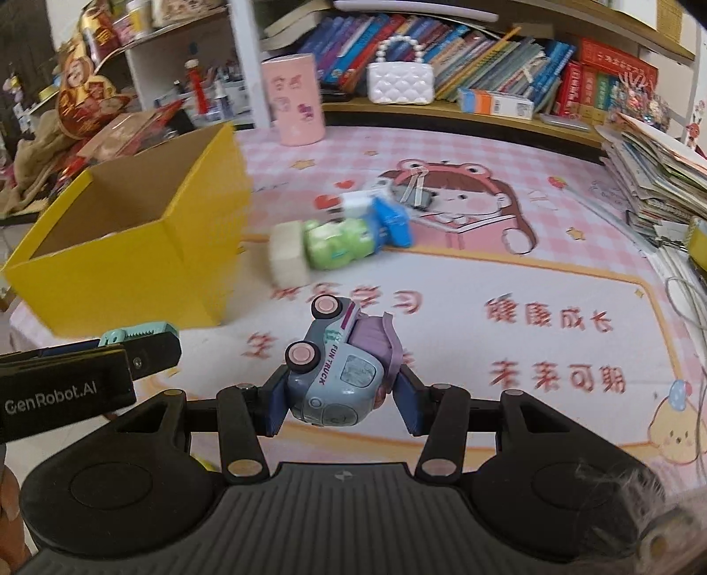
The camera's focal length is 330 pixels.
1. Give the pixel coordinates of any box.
column 133, row 261
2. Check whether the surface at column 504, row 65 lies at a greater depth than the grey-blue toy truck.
yes
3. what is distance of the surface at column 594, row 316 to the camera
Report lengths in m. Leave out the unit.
0.252
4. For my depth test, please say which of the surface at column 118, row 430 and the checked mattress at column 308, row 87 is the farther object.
not found
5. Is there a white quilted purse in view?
yes
